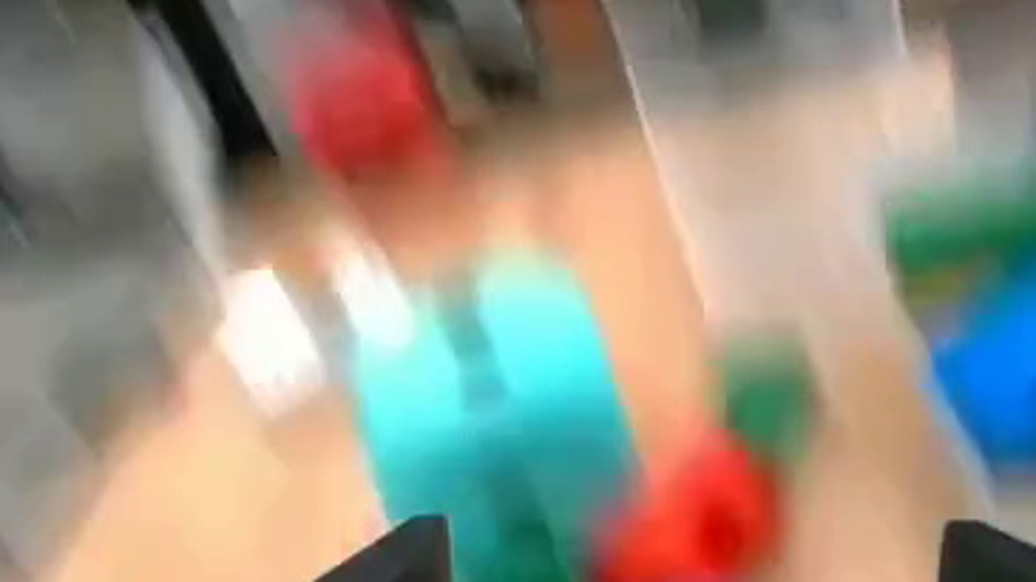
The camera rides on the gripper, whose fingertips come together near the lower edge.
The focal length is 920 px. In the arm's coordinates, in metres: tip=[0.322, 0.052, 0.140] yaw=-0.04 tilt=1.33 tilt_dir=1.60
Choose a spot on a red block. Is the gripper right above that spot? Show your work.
Red block: at (691, 535)
Where the gripper would land: below the picture
Gap right in the picture ~ -0.019 m
Gap up in the picture ~ 0.118 m
Picture right, in the arm's axes = (cos(yaw), sin(yaw)) = (cos(-0.04), sin(-0.04)) = (0.999, -0.040)
Picture up, in the arm's axes = (-sin(yaw), cos(yaw)) = (0.040, 0.999)
Move = gap right * picture right + gap up * picture up = -0.019 * (0.999, -0.040) + 0.118 * (0.040, 0.999) = (-0.014, 0.119) m
Goal = tip + move = (0.322, 0.052) + (-0.014, 0.119) = (0.308, 0.171) m
Distance to move = sqrt((-0.014)**2 + 0.119**2) = 0.120 m
Lined up (within 0.02 m)? 0.120 >= 0.02, so no
